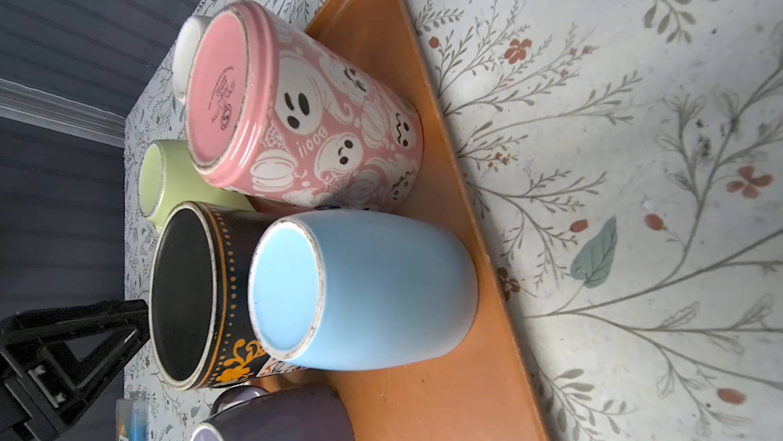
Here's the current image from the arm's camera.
Q: To get the light blue mug at (360, 281) to the light green mug at (169, 181), which way does it have to go in the frame: down or up?
A: up
Q: For moving the pink mug at (301, 133) to the light blue mug at (360, 281), state the direction in the image: up or down.
A: down
Q: When the pink mug at (301, 133) is moved over to the light green mug at (169, 181), does it end up farther from the camera or closer to it?
A: farther
Q: Quick check: is the pink mug at (301, 133) too wide for fingers that open to 100 mm? (yes/no)
A: no
Q: With the pink mug at (301, 133) as reference, answer right or left: where is the light green mug at (169, 181) in the image?
A: left
Q: The light blue mug at (360, 281) stays where it is. Does the light green mug at (169, 181) need to be moved left or right to reach it?
A: right
Q: The light green mug at (169, 181) is fixed. To meet it, should the light blue mug at (360, 281) go farther from the camera or closer to the camera? Reply with one of those two words.
A: farther
